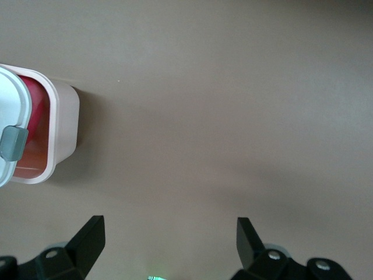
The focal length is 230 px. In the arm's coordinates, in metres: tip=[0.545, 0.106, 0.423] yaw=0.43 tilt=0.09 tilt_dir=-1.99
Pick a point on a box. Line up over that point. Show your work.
Box: pixel (61, 127)
Where the gripper would land: (192, 135)
Offset right in the image ≈ -0.275 m
Offset up in the image ≈ 0.037 m
Image right, in the arm's axes = (cos(yaw), sin(yaw)) = (cos(0.43), sin(0.43)) = (0.909, 0.417)
Image up, in the arm's axes = (-sin(yaw), cos(yaw)) = (-0.417, 0.909)
Move = offset right × image right + offset up × image up = -0.275 × (0.909, 0.417) + 0.037 × (-0.417, 0.909) = (-0.265, -0.081) m
Goal = tip + move = (0.545, 0.106) + (-0.265, -0.081) = (0.280, 0.025) m
Distance to move = √((-0.265)² + (-0.081)²) = 0.277 m
Lined up already (within 0.02 m)? 0.277 ≥ 0.02, so no
